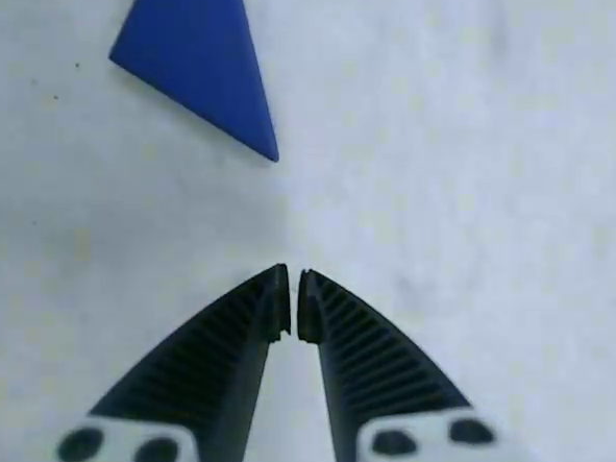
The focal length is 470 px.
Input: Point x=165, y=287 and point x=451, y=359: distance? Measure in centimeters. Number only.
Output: 9.0
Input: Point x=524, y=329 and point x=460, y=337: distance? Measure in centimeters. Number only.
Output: 1.9
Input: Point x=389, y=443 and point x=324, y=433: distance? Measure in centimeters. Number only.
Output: 8.5
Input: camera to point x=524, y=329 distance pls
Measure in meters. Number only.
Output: 0.139
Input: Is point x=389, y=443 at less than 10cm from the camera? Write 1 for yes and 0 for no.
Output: 1
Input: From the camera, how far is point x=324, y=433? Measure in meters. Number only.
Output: 0.154
